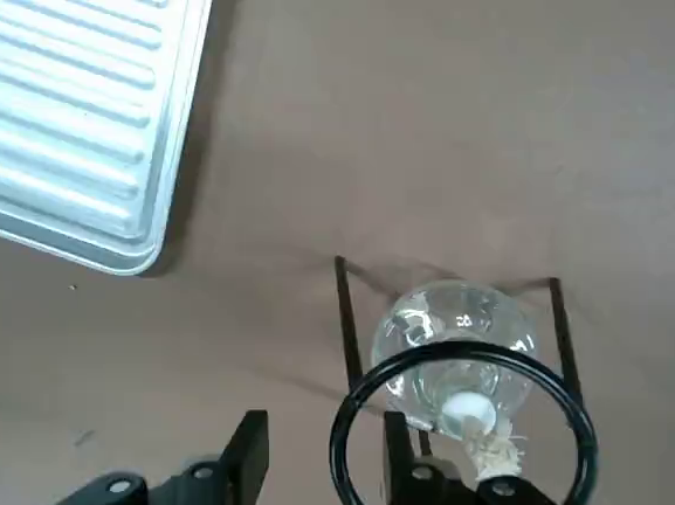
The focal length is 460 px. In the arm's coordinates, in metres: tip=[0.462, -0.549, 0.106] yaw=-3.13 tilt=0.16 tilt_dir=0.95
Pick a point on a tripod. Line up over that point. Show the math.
Tripod: at (565, 339)
Spot straight below the gripper: (357, 325)
Error right in the image ≈ 0.113 m
Error up in the image ≈ -0.001 m
Image right, in the arm's axes = (cos(yaw), sin(yaw)) = (cos(-3.13), sin(-3.13)) = (-1.000, -0.012)
Image up, in the arm's axes = (-sin(yaw), cos(yaw)) = (0.012, -1.000)
Move = error right × image right + error up × image up = 0.113 × (-1.000, -0.012) + (-0.001) × (0.012, -1.000) = (-0.113, 0.000) m
New position = tip + move = (0.462, -0.549) + (-0.113, 0.000) = (0.349, -0.549) m
Length of the move = √((-0.113)² + 0.000²) = 0.113 m
Lined up before the move (within 0.02 m)? 0.113 ≥ 0.02, so no
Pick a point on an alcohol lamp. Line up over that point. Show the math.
Alcohol lamp: at (456, 313)
Spot straight below the gripper: (357, 325)
Error right in the image ≈ 0.050 m
Error up in the image ≈ 0.022 m
Image right, in the arm's axes = (cos(yaw), sin(yaw)) = (cos(-3.13), sin(-3.13)) = (-1.000, -0.012)
Image up, in the arm's axes = (-sin(yaw), cos(yaw)) = (0.012, -1.000)
Move = error right × image right + error up × image up = 0.050 × (-1.000, -0.012) + 0.022 × (0.012, -1.000) = (-0.050, -0.023) m
New position = tip + move = (0.462, -0.549) + (-0.050, -0.023) = (0.412, -0.572) m
Length of the move = √((-0.050)² + (-0.023)²) = 0.055 m
Lined up before the move (within 0.02 m)? 0.055 ≥ 0.02, so no
